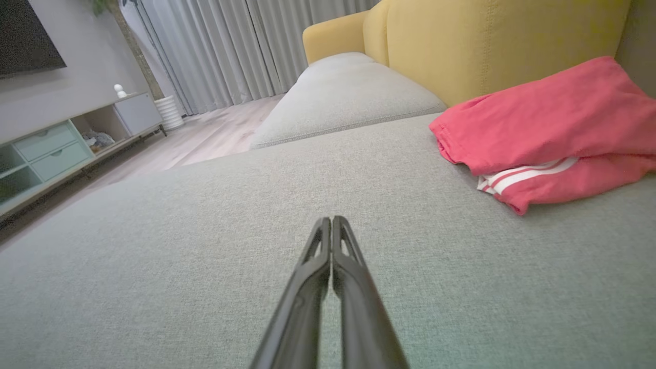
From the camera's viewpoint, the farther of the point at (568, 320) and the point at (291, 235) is the point at (291, 235).
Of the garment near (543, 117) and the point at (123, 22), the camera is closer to the garment near (543, 117).
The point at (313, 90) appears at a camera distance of ninety-four centimetres.
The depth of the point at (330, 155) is thirty-six centimetres.
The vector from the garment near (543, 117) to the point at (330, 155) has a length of twenty-four centimetres.
